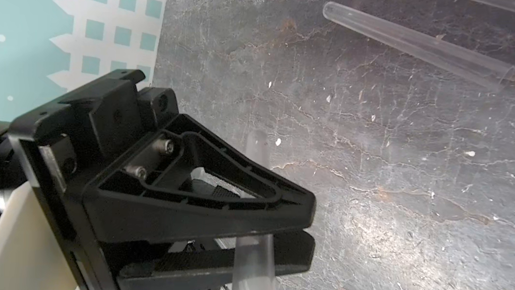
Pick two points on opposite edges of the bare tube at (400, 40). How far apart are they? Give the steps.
Actual size ~ 14.4 cm
Endpoints: (323, 11), (502, 78)
Size in the image = sqrt((502 - 323)**2 + (78 - 11)**2) = 191 px
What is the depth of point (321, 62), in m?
0.299
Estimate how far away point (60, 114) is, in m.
0.122
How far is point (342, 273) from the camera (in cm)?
28.2
